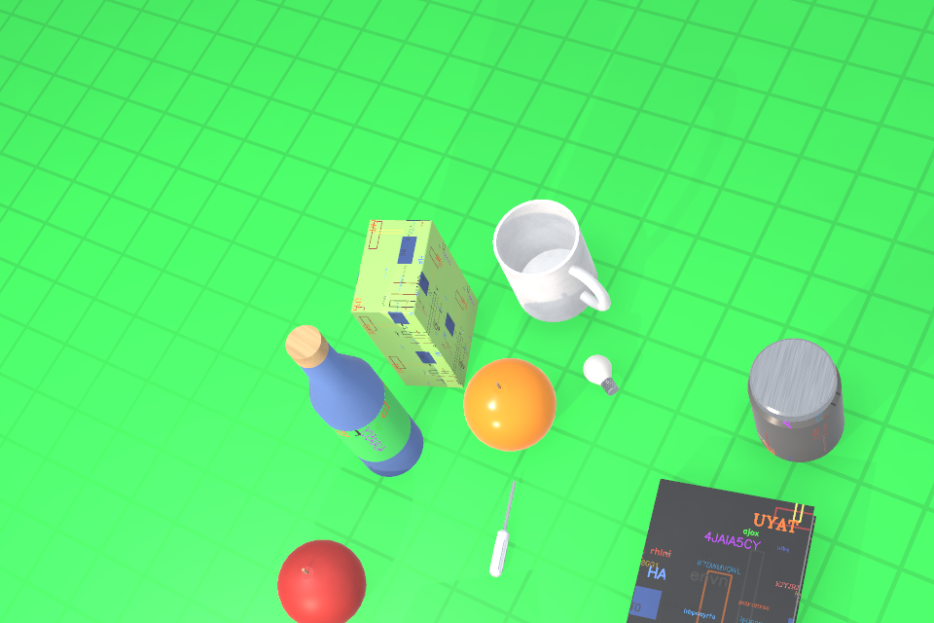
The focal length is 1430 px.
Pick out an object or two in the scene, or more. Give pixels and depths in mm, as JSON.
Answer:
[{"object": "box", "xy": [415, 303], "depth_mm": 1201}, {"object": "bulb", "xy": [600, 373], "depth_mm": 1280}]

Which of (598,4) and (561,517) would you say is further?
(598,4)

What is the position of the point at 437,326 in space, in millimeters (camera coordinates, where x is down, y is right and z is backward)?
(13, -26, -1255)

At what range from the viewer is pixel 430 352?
1.269 metres

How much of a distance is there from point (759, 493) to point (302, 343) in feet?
1.345

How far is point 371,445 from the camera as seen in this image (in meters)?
1.246

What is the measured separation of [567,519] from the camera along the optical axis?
1251 mm

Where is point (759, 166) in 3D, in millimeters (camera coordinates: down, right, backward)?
(-137, 277, -1356)

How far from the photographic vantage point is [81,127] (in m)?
1.606

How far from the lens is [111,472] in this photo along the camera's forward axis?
4.577ft

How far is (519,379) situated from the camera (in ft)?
4.073

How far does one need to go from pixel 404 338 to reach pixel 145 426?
0.320 m

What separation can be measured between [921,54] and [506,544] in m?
0.612

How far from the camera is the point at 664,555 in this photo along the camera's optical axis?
1.187 m

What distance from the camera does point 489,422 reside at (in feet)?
4.064

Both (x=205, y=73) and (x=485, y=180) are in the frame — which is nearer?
(x=485, y=180)

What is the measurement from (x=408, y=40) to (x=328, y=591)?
0.623 metres

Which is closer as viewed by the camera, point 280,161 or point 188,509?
point 188,509
